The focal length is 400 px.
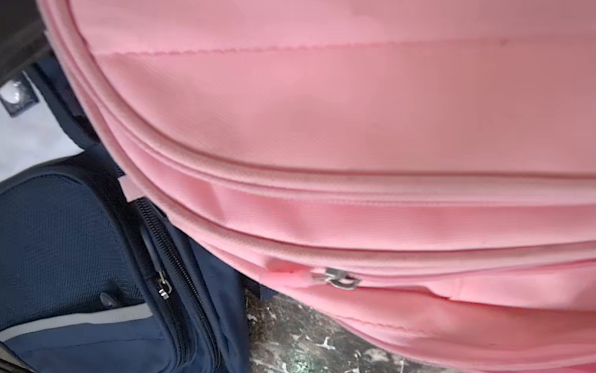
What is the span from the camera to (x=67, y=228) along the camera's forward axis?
0.252 meters

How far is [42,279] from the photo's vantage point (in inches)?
11.47

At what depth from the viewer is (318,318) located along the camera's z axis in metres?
0.259

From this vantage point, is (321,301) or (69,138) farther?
(69,138)

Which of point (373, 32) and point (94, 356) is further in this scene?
point (94, 356)

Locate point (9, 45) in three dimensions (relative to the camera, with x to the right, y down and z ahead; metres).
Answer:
(-0.077, -0.034, 0.108)

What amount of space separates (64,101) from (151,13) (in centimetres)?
13.8

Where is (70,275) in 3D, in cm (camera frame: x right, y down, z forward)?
(-16.4, 6.0, 27.5)

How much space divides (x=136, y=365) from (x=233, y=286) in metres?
0.115

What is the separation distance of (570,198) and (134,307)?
239 mm

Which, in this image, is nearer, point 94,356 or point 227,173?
point 227,173

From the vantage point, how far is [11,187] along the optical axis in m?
0.254

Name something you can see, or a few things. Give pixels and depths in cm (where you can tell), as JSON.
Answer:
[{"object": "pink backpack", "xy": [459, 101]}, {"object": "navy backpack", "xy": [65, 266], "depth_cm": 27.2}, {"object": "metal zipper slider", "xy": [336, 276], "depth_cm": 14.4}]

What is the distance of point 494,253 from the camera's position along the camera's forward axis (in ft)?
0.423

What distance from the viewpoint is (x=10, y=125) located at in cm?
23.2

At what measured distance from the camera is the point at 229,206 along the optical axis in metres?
0.135

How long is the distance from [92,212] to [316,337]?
162 millimetres

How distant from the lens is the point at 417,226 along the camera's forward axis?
0.127 m
